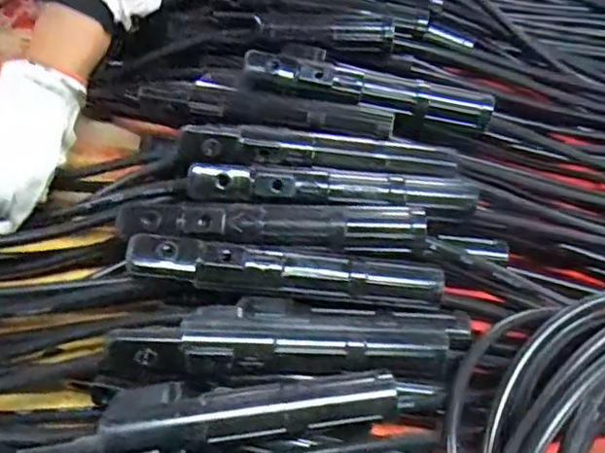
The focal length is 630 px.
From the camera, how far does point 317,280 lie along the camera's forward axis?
1.266ft

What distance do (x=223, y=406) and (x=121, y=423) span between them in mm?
51

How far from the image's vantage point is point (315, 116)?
0.47 meters

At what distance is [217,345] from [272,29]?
313mm

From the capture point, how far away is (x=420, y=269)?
394 millimetres

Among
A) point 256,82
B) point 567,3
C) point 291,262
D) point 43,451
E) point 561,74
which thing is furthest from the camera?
point 567,3

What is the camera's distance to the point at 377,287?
39.2cm

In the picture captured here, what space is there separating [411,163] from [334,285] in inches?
4.34

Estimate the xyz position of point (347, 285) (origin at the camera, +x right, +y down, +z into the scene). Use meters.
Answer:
(0.028, 0.036, 0.389)

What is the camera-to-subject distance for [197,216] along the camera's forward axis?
39.9 centimetres

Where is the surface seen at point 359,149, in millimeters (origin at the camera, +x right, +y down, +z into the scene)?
(40, -54, 439)

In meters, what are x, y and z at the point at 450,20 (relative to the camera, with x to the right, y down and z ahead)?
(0.136, -0.189, 0.578)

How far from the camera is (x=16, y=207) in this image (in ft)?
1.49

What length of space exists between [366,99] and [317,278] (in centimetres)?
16.8

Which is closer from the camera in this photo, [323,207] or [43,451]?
[43,451]

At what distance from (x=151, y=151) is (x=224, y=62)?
0.400 feet

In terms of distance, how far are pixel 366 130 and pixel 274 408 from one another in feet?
0.71

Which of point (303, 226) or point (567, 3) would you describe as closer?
point (303, 226)

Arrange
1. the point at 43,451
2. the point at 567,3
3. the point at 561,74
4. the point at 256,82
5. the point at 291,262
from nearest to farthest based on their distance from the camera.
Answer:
the point at 43,451, the point at 291,262, the point at 256,82, the point at 561,74, the point at 567,3

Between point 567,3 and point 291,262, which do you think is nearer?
point 291,262

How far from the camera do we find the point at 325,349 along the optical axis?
35.7 cm

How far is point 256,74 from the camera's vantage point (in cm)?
47.7

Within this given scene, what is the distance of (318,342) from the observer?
1.172 ft
